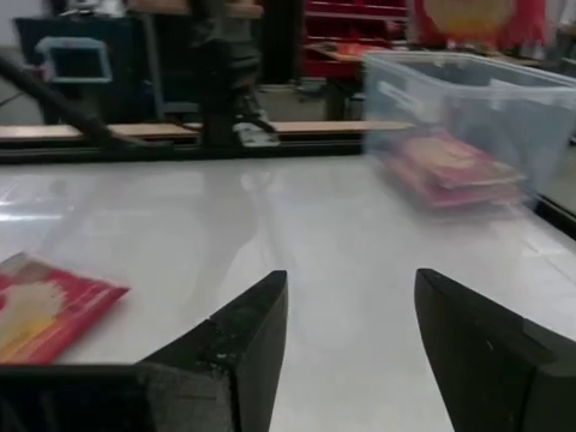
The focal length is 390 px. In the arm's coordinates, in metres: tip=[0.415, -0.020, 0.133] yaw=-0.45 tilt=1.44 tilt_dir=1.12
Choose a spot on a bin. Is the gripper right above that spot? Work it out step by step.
Bin: at (467, 108)
Where the gripper would land: below the image
Error right in the image ≈ 0.129 m
Error up in the image ≈ 0.267 m
Image right, in the arm's axes = (cos(yaw), sin(yaw)) = (cos(-0.45), sin(-0.45)) = (0.900, -0.435)
Image up, in the arm's axes = (-sin(yaw), cos(yaw)) = (0.435, 0.900)
Move = error right × image right + error up × image up = 0.129 × (0.900, -0.435) + 0.267 × (0.435, 0.900) = (0.232, 0.184) m
Target = tip + move = (0.415, -0.020) + (0.232, 0.184) = (0.647, 0.164) m
Distance to move = √(0.232² + 0.184²) = 0.296 m
Lined up (within 0.02 m)? 0.296 ≥ 0.02, so no
